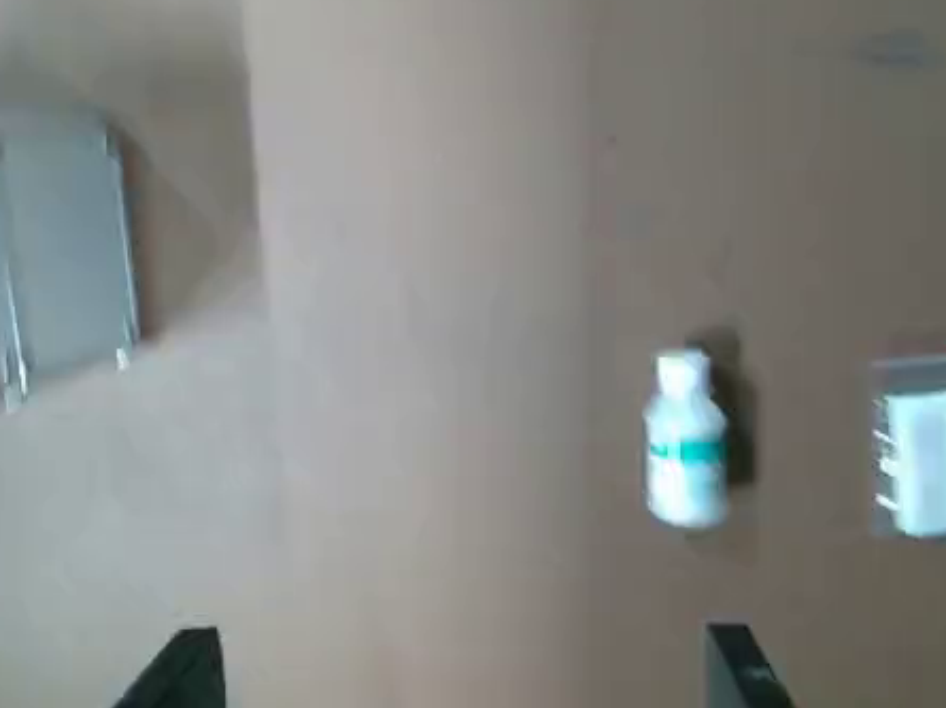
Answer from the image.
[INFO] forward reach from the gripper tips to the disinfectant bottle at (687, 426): 33 centimeters.
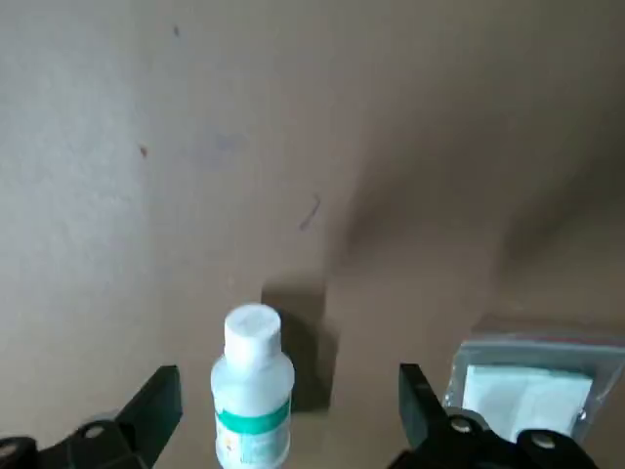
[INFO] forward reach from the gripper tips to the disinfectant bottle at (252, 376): 4 centimeters.
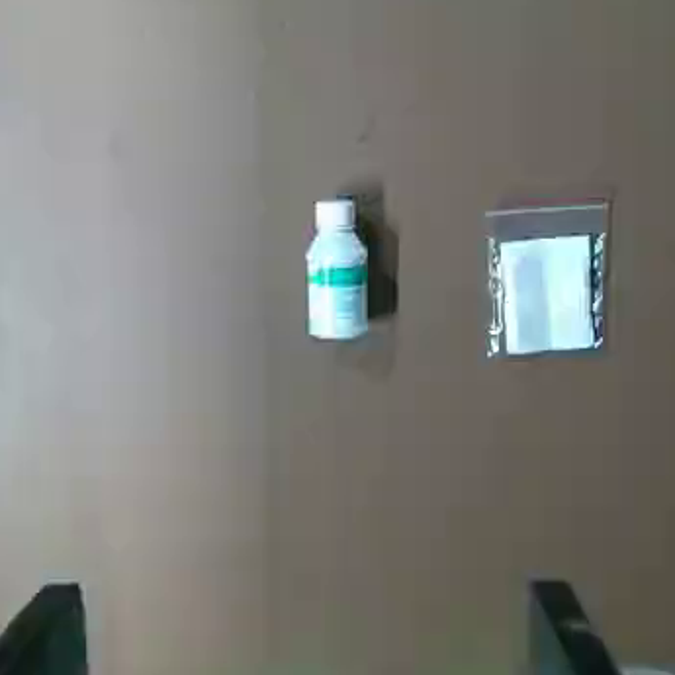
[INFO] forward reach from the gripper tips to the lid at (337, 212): 41 centimeters.
